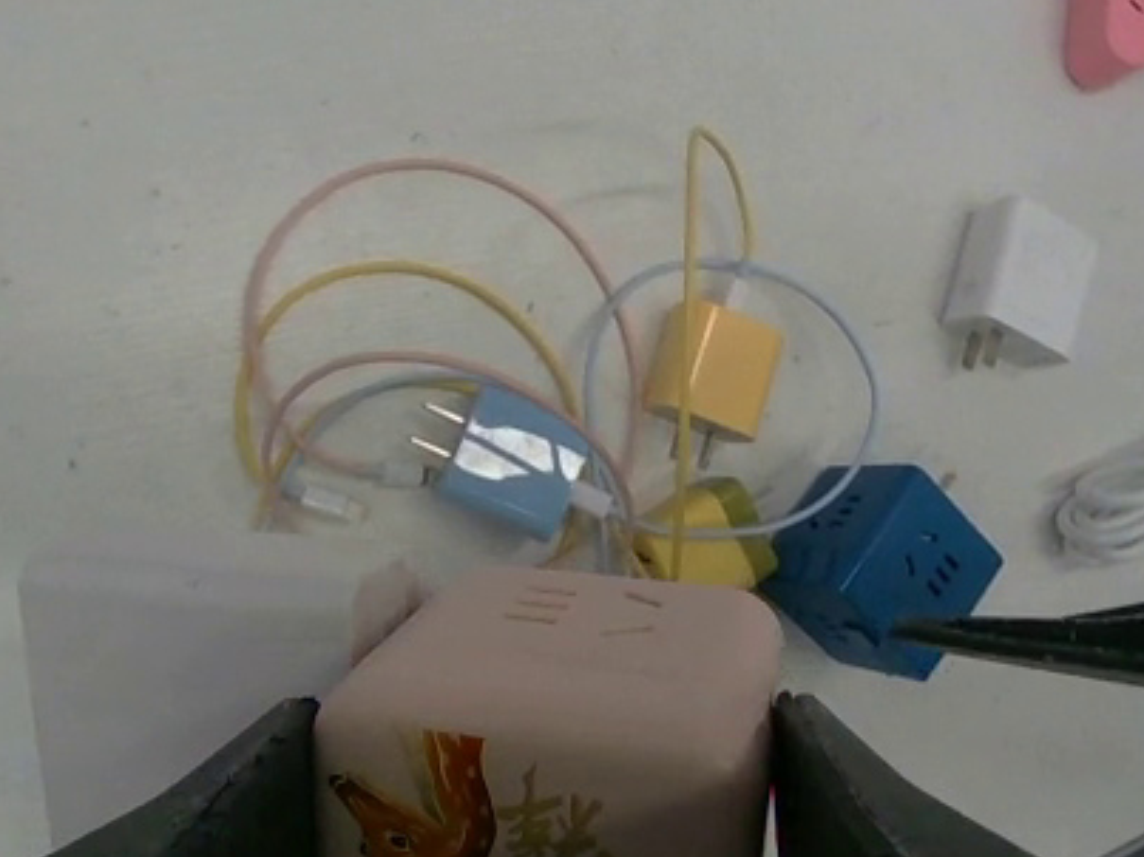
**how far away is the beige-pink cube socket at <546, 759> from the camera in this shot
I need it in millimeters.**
roughly 127 mm

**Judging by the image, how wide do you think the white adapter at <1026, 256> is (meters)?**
roughly 0.056 m

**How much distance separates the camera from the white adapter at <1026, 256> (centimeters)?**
roughly 46.3 cm

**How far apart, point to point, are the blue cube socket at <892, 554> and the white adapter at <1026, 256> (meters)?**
roughly 0.155 m

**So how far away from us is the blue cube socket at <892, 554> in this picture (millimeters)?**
roughly 403 mm

